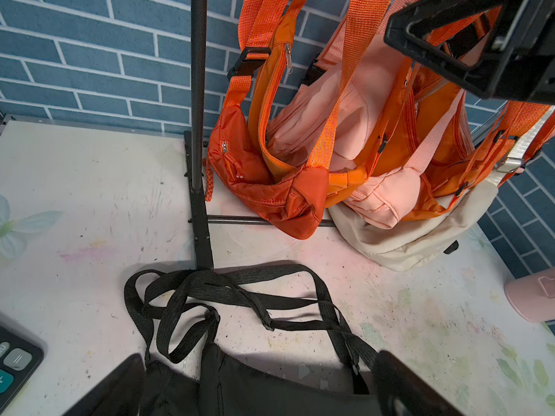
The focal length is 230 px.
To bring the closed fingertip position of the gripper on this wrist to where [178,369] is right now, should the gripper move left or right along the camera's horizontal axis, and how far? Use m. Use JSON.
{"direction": "left", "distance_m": 0.123}

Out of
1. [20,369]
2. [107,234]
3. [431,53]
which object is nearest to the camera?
[431,53]

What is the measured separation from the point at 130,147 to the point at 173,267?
26.1cm

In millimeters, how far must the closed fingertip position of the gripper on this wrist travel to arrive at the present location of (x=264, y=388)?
270

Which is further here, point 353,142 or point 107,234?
point 107,234

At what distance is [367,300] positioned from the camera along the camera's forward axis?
1.465 feet

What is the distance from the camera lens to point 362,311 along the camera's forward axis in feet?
1.411

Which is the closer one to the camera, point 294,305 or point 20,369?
point 20,369

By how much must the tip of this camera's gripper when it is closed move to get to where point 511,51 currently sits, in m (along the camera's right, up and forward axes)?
(0.136, 0.137, 0.054)

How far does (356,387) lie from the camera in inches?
13.69

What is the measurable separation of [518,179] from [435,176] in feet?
1.475

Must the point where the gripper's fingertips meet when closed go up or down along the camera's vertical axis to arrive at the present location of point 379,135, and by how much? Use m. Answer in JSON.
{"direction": "up", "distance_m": 0.137}

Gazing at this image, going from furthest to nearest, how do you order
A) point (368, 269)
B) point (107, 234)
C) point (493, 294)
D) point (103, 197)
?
1. point (493, 294)
2. point (368, 269)
3. point (103, 197)
4. point (107, 234)

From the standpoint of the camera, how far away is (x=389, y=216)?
36.4cm

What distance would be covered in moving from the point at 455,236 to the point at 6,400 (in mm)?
632

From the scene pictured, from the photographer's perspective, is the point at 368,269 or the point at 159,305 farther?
the point at 368,269

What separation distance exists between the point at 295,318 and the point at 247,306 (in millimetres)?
83

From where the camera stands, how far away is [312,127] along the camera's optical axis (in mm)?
334

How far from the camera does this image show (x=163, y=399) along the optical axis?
0.258m

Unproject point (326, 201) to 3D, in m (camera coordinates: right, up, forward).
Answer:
(0.071, 0.006, 0.353)

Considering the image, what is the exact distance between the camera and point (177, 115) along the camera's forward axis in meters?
0.514

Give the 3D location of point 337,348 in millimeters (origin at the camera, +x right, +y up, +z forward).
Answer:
(95, -211, 369)

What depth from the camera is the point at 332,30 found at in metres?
0.455

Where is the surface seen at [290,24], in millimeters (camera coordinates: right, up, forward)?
(14, 222, 319)

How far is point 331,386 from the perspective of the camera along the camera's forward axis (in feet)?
1.118

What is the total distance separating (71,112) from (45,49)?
107 millimetres

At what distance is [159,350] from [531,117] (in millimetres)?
556
